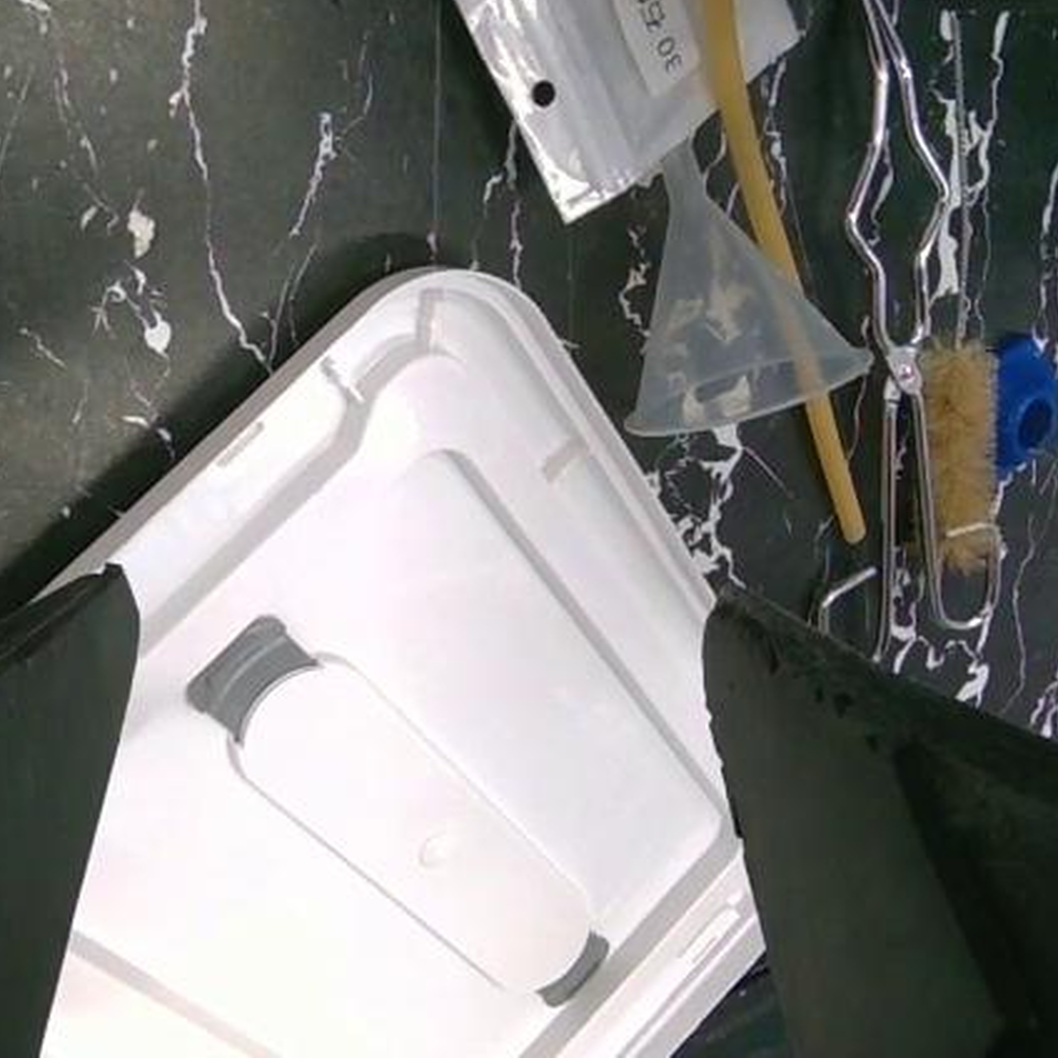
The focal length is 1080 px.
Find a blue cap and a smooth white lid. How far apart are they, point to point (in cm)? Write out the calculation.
Blue cap: at (1031, 397), depth ≈ 37.5 cm
Smooth white lid: at (363, 869), depth ≈ 30.1 cm
Offset across the image ≈ 26.8 cm
Depth offset = 37.5 - 30.1 = 7.4 cm
Distance = √(offset across the image² + depth offset²) = √(26.8² + 7.4²) = 27.8 cm
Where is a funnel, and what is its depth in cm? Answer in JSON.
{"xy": [744, 348], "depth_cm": 30.5}
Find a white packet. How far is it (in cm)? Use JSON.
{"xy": [582, 8], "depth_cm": 24.1}
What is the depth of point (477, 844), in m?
0.320
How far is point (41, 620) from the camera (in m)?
0.124
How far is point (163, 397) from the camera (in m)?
0.236
